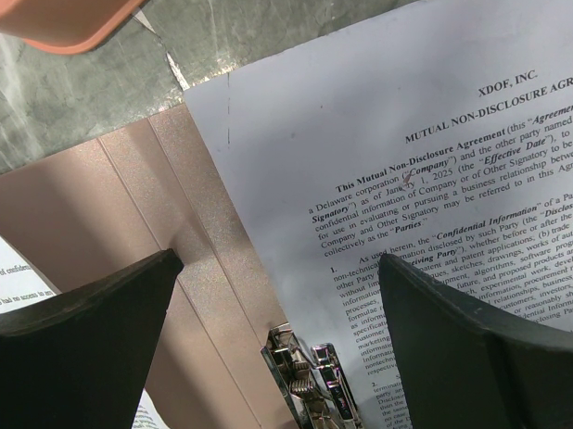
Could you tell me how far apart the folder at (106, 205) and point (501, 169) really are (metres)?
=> 0.153 m
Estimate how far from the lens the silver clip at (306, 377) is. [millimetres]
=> 172 mm
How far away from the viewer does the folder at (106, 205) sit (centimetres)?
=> 14.2 cm
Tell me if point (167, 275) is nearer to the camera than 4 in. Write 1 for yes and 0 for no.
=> 0
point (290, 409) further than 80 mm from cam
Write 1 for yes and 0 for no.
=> 1
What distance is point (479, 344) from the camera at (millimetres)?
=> 69 mm
